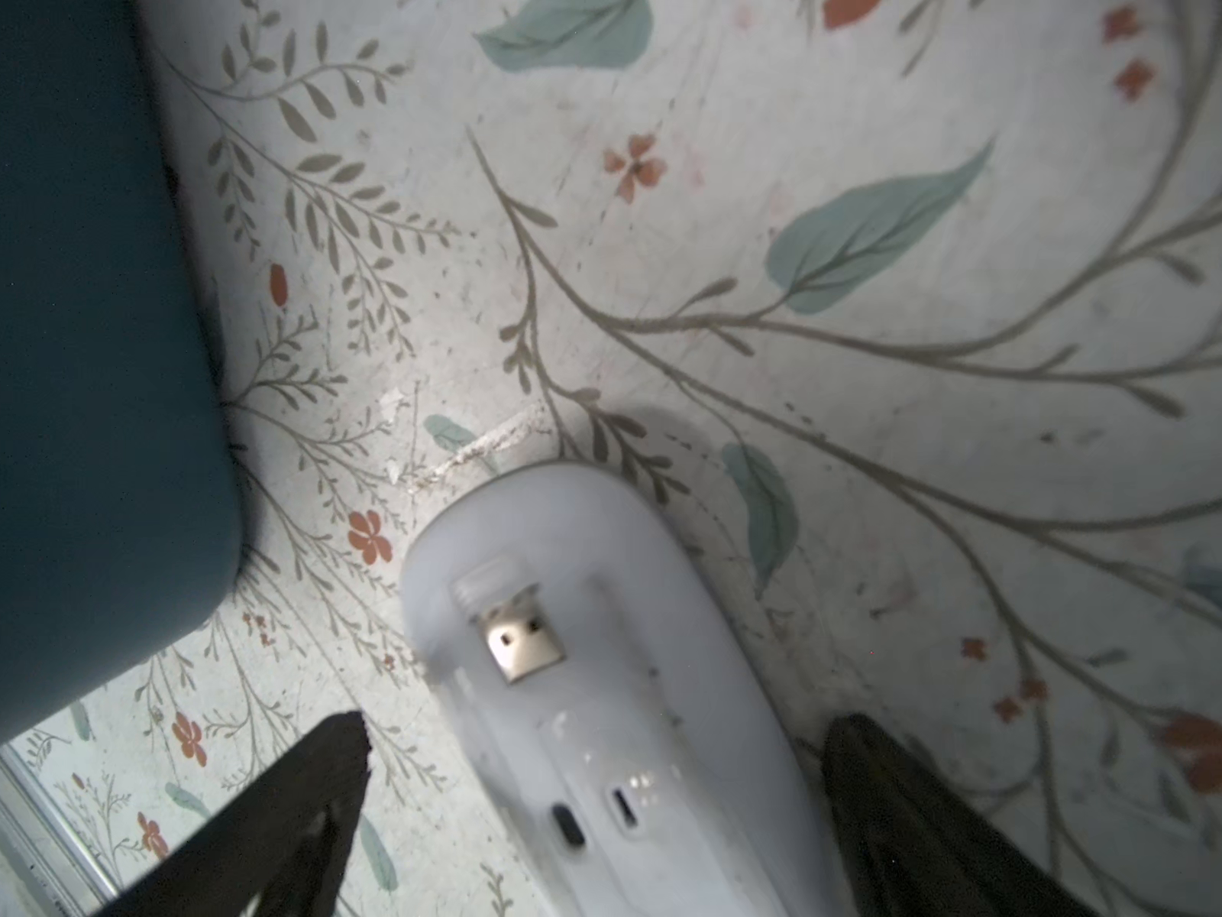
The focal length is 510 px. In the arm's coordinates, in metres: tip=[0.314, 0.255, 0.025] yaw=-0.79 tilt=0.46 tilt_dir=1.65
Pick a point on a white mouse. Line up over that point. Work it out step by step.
White mouse: at (590, 676)
Going straight down, the gripper lands at: (604, 743)
Error right in the picture ≈ -0.001 m
Error up in the picture ≈ 0.015 m
Picture right, in the arm's axes = (cos(yaw), sin(yaw)) = (cos(-0.79), sin(-0.79)) = (0.704, -0.710)
Picture up, in the arm's axes = (-sin(yaw), cos(yaw)) = (0.710, 0.704)
Move = error right * picture right + error up * picture up = -0.001 * (0.704, -0.710) + 0.015 * (0.710, 0.704) = (0.010, 0.011) m
Goal = tip + move = (0.314, 0.255) + (0.010, 0.011) = (0.324, 0.266) m
Distance to move = sqrt(0.010^2 + 0.011^2) = 0.015 m
Lined up before the move (within 0.02 m)? 0.015 < 0.02, so yes
